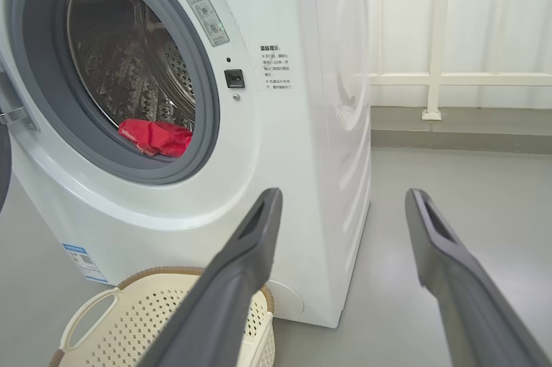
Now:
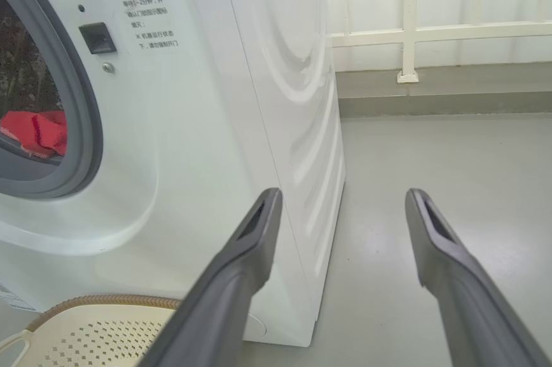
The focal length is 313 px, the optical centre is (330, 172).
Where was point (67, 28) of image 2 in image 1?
[215, 71]
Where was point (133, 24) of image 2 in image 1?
[266, 74]
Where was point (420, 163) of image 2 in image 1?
[438, 191]
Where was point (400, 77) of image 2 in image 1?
[424, 115]
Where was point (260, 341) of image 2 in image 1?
[295, 319]
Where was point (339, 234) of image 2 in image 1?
[364, 244]
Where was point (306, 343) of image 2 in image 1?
[334, 325]
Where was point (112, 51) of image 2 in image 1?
[242, 87]
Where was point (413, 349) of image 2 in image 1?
[423, 341]
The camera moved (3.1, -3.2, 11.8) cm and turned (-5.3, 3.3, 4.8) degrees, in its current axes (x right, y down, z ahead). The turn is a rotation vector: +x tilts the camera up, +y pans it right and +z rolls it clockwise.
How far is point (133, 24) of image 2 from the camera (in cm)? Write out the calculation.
In image 1: (266, 74)
Lens distortion: small
With the camera's turn undone = (266, 74) rotated by (5.3, -3.3, -4.8) degrees = (235, 46)
Shift in x = 235 − 133 = 102 px
Pixels from centre = 235 − 330 = -95 px
Depth = (focal length × move right − pixels from centre × move ahead) / shift = (313 × 3.1 − (-95) × 11.8) / 102 = (970.3 − (-1121)) / 102 = 2091.3 / 102 = 20.5 cm
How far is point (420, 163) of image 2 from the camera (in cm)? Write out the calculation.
In image 1: (438, 191)
Lens distortion: small
With the camera's turn undone = (438, 191) rotated by (5.3, -3.3, -4.8) degrees = (418, 154)
Shift in y = 154 − 163 = -9 px, too small to triangulate
Depth ≈ 83.8 cm
